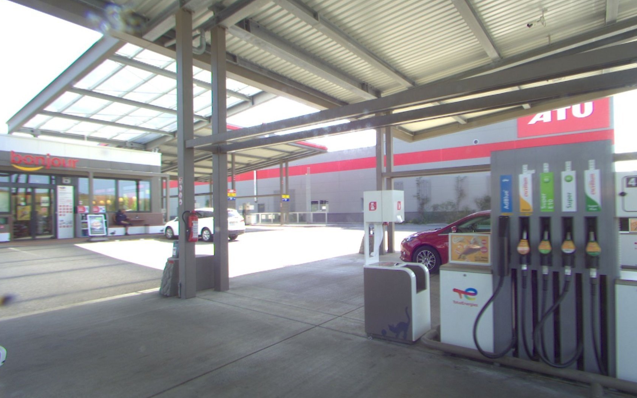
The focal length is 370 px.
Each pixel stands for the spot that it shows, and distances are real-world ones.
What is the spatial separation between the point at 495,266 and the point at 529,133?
2738 cm

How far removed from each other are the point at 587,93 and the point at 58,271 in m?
10.9

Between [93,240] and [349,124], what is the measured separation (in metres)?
15.3

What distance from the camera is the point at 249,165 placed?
3498 cm

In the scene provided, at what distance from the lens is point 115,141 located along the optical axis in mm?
19538

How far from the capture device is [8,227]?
15.4 meters

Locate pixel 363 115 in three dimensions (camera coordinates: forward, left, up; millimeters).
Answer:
(4219, -522, 923)

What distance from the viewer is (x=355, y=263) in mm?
10015

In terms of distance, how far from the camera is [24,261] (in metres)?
10.7

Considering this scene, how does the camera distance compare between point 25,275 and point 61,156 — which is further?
point 61,156

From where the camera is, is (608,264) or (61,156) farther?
(61,156)

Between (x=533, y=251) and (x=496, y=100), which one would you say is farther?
(x=496, y=100)

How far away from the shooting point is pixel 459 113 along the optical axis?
4152mm

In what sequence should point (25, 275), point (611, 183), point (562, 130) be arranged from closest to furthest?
1. point (611, 183)
2. point (25, 275)
3. point (562, 130)

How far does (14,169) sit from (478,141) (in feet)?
94.5

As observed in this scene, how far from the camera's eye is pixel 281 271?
884 centimetres

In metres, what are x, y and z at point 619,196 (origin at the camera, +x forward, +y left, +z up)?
(2.89, -2.44, 0.02)

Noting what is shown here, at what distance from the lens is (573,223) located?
313 cm

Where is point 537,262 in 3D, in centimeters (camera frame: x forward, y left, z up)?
(320, -195, -55)

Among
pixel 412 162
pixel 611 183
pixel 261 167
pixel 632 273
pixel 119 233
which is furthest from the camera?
pixel 261 167

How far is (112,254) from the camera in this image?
12.3m

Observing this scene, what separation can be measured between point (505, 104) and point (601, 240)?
1622 mm

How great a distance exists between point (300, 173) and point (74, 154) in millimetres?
24267
